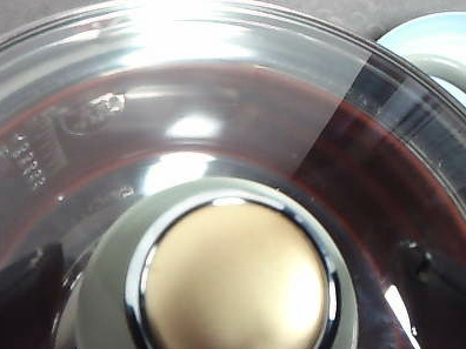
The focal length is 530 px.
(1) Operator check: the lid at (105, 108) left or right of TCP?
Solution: left
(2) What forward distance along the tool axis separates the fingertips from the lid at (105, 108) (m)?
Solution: 0.080 m
